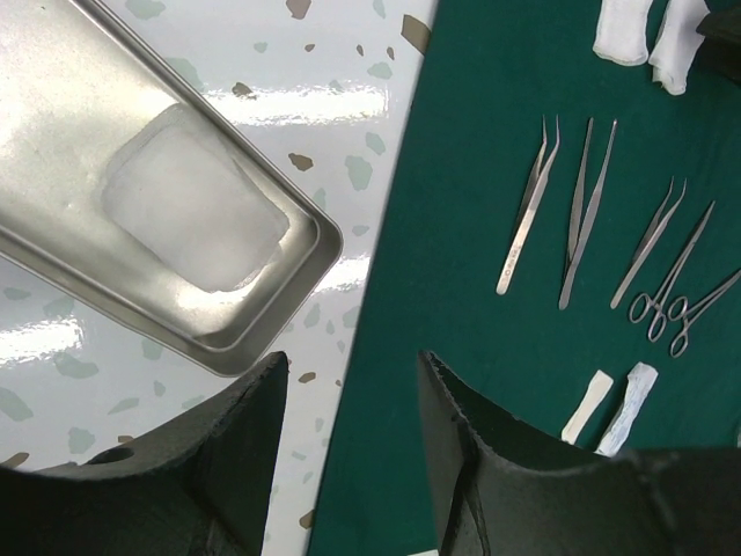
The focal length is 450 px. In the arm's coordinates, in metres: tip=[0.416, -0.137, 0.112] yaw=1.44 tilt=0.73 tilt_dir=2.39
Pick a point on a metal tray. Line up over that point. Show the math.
Metal tray: pixel (83, 86)
Going straight down, the gripper lands at: (271, 283)
Gap right in the picture ≈ -0.070 m
Gap up in the picture ≈ 0.089 m
Picture right, in the arm's axes = (cos(yaw), sin(yaw)) = (cos(1.44), sin(1.44)) = (0.130, 0.991)
Picture up, in the arm's axes = (-sin(yaw), cos(yaw)) = (-0.991, 0.130)
Move = gap right × picture right + gap up × picture up = -0.070 × (0.130, 0.991) + 0.089 × (-0.991, 0.130) = (-0.097, -0.058) m
Goal = tip + move = (0.416, -0.137) + (-0.097, -0.058) = (0.319, -0.195) m
Length of the move = √((-0.097)² + (-0.058)²) = 0.113 m
Lined up before moving (within 0.02 m)? 0.113 ≥ 0.02, so no
